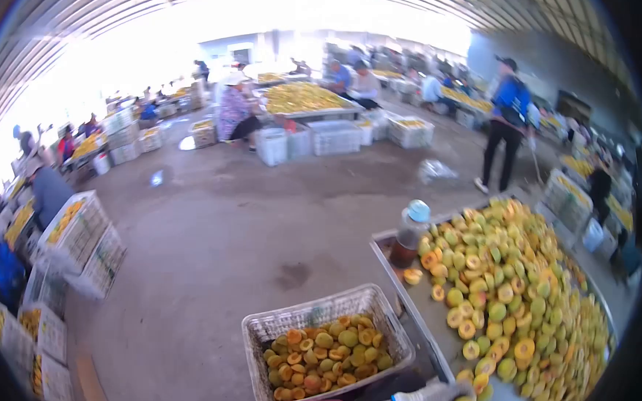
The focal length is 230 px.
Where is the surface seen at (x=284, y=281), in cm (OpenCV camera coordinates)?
(-19.2, 44.0, 115.4)

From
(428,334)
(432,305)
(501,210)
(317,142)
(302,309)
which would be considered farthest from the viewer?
(317,142)

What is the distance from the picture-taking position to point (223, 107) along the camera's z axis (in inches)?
93.78

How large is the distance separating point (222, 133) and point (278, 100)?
32.48 inches

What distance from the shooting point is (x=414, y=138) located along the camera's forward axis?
8.285 feet

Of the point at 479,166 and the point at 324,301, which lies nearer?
the point at 324,301

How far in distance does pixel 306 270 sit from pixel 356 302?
0.424 m

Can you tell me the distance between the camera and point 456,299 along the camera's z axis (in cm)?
59.0

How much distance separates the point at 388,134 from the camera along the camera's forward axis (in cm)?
276.5

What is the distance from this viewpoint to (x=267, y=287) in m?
1.120

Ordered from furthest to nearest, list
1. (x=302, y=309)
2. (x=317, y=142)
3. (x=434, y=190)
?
(x=317, y=142), (x=434, y=190), (x=302, y=309)

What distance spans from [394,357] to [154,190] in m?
2.390

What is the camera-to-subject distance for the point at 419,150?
2.499 m

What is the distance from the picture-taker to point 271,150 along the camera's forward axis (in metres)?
2.168

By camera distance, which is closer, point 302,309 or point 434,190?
point 302,309

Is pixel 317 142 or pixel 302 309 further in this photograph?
pixel 317 142

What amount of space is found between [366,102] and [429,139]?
1.018 meters

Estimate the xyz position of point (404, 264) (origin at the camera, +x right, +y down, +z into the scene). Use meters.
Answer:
(0.311, 0.234, 0.769)

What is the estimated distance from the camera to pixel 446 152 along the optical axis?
96.35 inches

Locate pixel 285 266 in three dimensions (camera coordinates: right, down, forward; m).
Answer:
(-0.197, 0.376, 1.222)

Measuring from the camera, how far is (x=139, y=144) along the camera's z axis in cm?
235.1

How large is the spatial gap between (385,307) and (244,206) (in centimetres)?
124.3

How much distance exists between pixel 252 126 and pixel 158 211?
1417 mm
